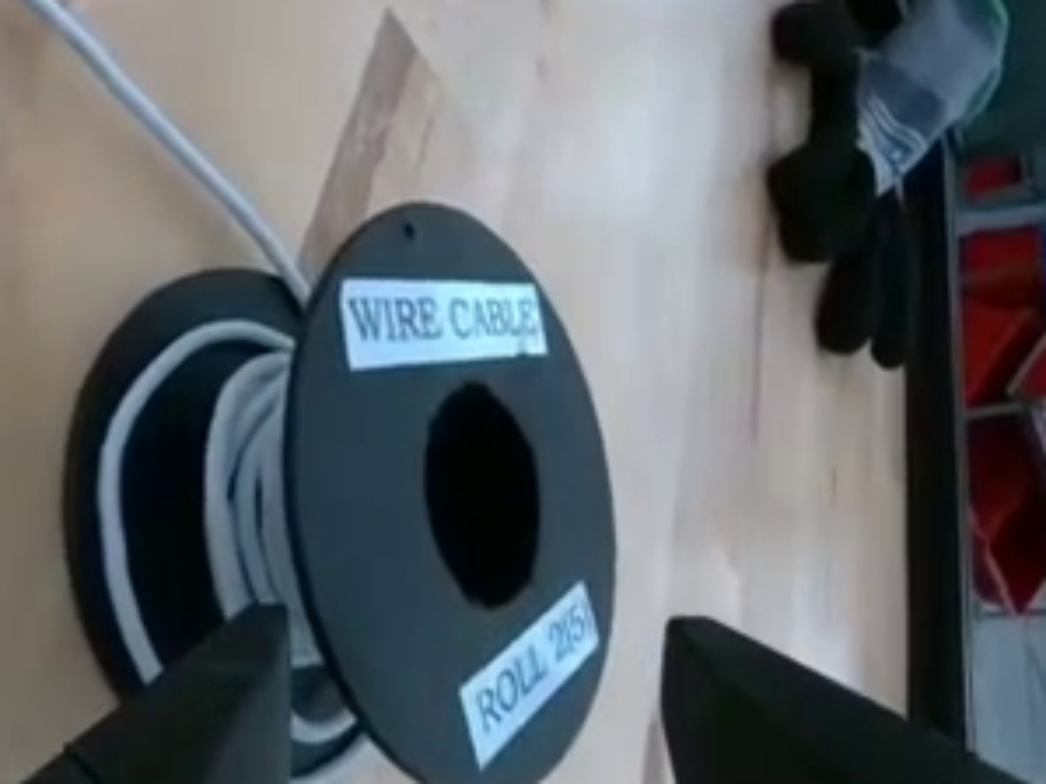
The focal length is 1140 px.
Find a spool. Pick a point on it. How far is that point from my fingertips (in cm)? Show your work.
Where the fingertips would meet: at (485, 657), depth ≈ 10.9 cm
Spool: at (446, 477), depth ≈ 12.5 cm
Ahead = object depth - fingertip depth = 12.5 - 10.9 = 1.6 cm
Right of the fingertips ≈ -0.3 cm
Down from the fingertips ≈ -1.7 cm
Distance = √(ahead² + right² + down²) = √(1.6² + (-0.3)² + (-1.7)²) = 2.4 cm
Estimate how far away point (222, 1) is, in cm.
15.3
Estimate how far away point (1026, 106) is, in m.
2.026
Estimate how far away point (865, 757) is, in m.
0.075
